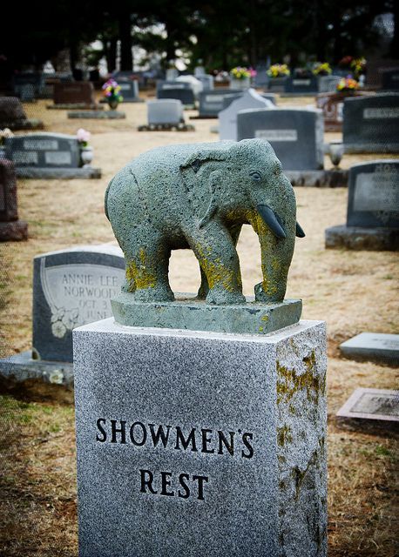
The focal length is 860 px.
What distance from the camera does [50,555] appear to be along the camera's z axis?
4.30m

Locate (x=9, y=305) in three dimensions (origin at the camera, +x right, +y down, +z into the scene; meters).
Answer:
(-1.93, 0.27, 8.70)

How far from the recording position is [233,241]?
381cm

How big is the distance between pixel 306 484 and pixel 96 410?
0.98 metres

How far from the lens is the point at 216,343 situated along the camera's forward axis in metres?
3.53

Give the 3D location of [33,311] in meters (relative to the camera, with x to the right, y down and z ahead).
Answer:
(-1.31, 0.26, 6.78)

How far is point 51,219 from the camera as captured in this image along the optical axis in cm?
1350

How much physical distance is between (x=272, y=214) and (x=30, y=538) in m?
2.19

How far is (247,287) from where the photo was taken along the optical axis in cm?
924

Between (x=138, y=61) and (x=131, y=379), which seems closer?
(x=131, y=379)

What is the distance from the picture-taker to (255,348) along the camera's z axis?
3451 mm

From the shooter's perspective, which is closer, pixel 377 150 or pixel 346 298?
pixel 346 298

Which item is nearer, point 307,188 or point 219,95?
point 307,188

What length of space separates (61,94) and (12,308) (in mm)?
23134

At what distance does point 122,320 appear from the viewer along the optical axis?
3840 millimetres

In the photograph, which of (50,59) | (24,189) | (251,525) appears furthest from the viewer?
(50,59)

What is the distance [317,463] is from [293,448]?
0.30 meters

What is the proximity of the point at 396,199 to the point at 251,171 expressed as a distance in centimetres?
775

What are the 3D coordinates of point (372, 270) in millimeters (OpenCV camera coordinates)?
(2021, -97, 10031)

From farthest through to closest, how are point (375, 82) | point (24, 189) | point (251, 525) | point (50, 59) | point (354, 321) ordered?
1. point (50, 59)
2. point (375, 82)
3. point (24, 189)
4. point (354, 321)
5. point (251, 525)

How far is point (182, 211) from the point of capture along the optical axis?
370 centimetres

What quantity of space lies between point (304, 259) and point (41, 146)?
7.88m

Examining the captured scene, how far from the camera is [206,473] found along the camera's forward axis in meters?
3.64
